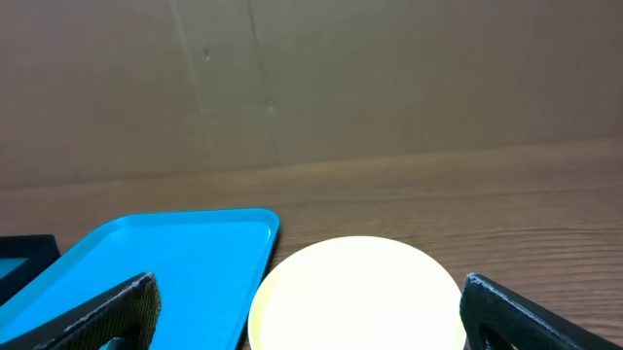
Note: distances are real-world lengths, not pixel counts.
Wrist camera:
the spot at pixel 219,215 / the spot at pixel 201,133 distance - 0.236 m
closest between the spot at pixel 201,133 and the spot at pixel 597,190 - the spot at pixel 597,190
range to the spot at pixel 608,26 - 0.490 m
